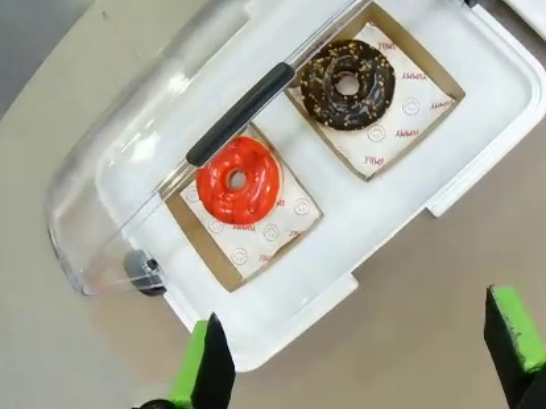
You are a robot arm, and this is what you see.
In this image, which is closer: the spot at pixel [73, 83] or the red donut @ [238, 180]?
The red donut @ [238, 180]
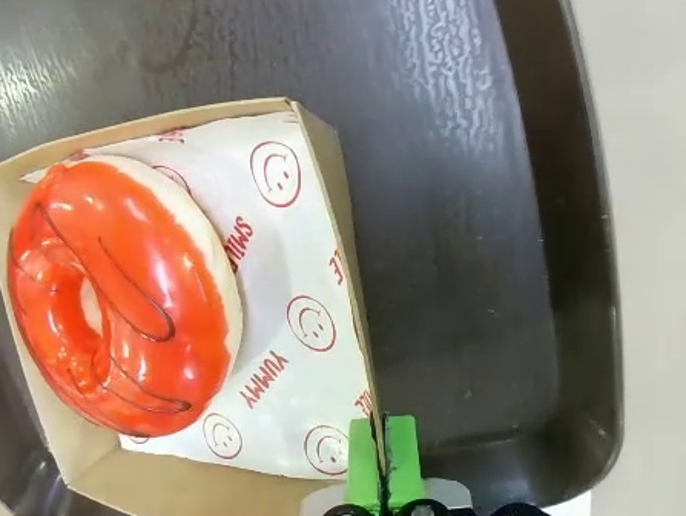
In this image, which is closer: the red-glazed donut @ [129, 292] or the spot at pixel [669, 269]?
The red-glazed donut @ [129, 292]
